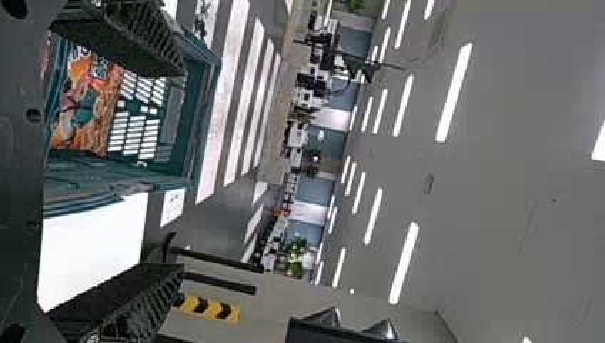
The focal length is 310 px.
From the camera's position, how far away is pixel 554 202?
2.02 m

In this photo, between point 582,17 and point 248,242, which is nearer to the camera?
point 582,17

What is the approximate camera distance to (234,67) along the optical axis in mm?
3431

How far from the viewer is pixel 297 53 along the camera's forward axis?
6.53 metres

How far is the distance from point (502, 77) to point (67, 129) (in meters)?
3.57

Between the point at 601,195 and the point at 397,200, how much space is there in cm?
366.9

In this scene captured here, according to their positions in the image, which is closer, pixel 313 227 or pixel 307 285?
pixel 307 285

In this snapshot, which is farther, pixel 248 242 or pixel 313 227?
pixel 313 227

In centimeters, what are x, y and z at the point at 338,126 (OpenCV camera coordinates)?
(160.8, -193.6, 1377.0)

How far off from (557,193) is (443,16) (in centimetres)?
418.3

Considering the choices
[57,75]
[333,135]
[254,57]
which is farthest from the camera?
[333,135]

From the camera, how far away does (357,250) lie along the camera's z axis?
746.9cm

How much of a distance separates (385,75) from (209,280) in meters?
8.28

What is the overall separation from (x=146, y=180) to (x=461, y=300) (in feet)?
10.29

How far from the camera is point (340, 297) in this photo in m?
3.02

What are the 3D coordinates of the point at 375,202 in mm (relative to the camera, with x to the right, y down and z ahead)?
(1599, 701, 6760)

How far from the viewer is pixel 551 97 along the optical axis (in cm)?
227.9

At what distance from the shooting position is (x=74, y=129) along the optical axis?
14.91 inches

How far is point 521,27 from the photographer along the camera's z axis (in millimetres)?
2895

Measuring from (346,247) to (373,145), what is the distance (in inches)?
119.81

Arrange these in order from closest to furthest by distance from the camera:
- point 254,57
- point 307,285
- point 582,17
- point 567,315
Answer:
1. point 567,315
2. point 582,17
3. point 307,285
4. point 254,57

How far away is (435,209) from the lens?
379.4 centimetres

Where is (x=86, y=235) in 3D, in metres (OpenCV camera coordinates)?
(-0.356, 0.107, 0.504)
